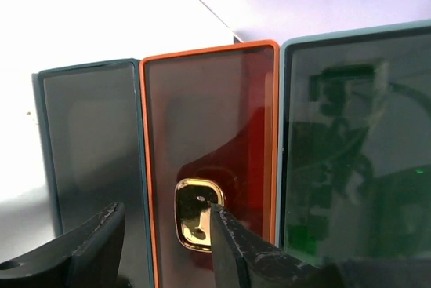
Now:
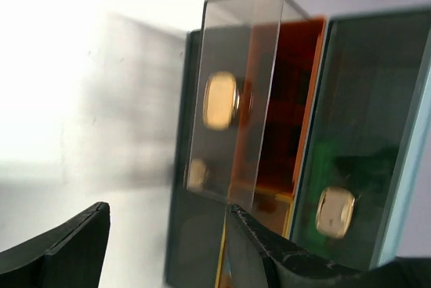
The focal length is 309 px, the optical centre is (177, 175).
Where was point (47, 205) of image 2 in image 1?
out of view
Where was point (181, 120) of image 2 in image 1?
[57, 218]
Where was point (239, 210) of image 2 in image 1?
on the gripper
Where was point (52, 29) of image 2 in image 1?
out of view
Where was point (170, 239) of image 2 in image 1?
out of view
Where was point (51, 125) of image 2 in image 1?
out of view
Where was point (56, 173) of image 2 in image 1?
out of view
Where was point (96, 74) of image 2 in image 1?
out of view
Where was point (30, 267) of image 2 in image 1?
on the gripper
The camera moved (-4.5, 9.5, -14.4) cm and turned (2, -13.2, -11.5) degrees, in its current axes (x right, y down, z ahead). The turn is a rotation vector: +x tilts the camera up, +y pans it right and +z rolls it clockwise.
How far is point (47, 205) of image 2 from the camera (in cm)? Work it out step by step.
In image 1: out of view, so can't triangulate
Depth: about 27.5 cm
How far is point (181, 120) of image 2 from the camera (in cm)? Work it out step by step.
In image 1: (57, 218)
Lens distortion: small
Without the rotation = (57, 218) rotated by (-2, 13.2, 11.5) degrees = (126, 209)
Parallax in y = 209 - 120 = 89 px
Pixels from centre = 209 - 175 = 34 px
Depth = (focal length * move down - pixels from centre * move ahead) / parallax = (309 * 9.5 - 34 * (-14.4)) / 89 = (2935.5 - (-489.6)) / 89 = 3425.1 / 89 = 38.5 cm
